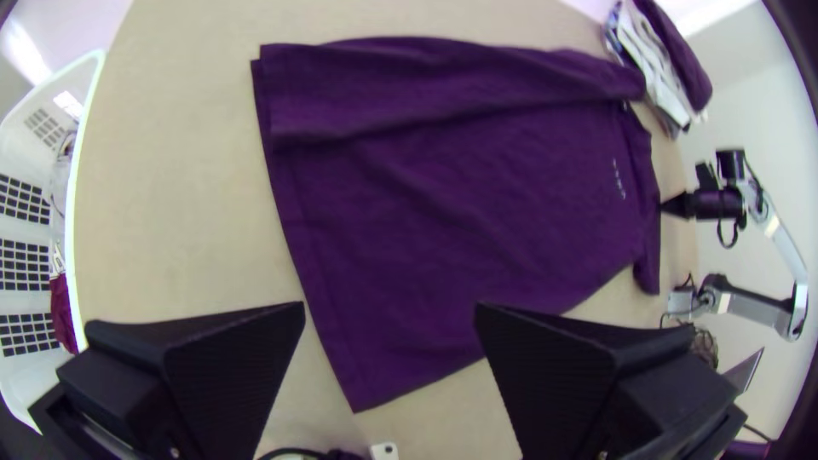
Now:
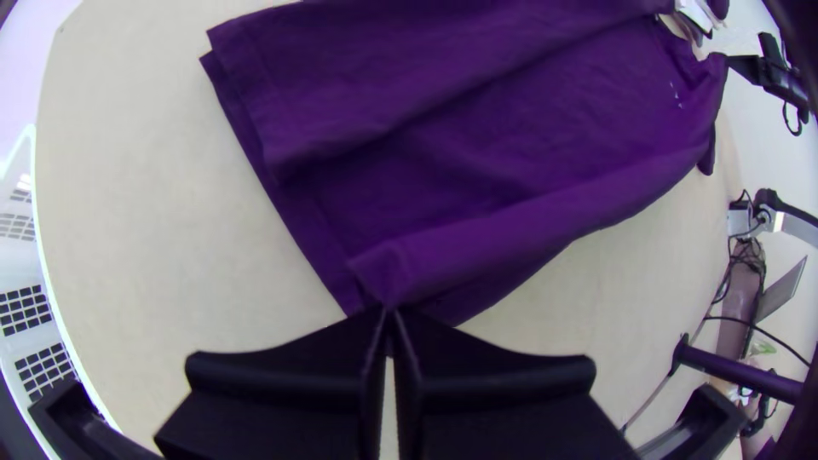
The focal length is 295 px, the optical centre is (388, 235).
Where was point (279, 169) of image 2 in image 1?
[275, 141]
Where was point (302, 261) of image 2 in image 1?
[269, 202]
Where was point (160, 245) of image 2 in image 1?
[182, 166]
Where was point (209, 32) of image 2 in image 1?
[261, 46]
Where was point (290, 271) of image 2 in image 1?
[259, 205]
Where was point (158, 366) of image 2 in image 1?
[139, 249]
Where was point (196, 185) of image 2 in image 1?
[220, 137]
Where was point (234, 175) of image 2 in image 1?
[246, 139]
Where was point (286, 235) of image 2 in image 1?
[265, 183]
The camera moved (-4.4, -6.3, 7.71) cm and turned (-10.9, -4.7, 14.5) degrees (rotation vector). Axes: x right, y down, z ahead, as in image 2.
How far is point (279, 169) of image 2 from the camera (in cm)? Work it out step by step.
In image 1: (275, 141)
Lens distortion: too large to triangulate
Estimated depth ≈ 14.2 cm
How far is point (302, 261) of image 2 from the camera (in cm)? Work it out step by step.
In image 1: (269, 202)
Lens distortion: too large to triangulate
Estimated depth ≈ 15.7 cm
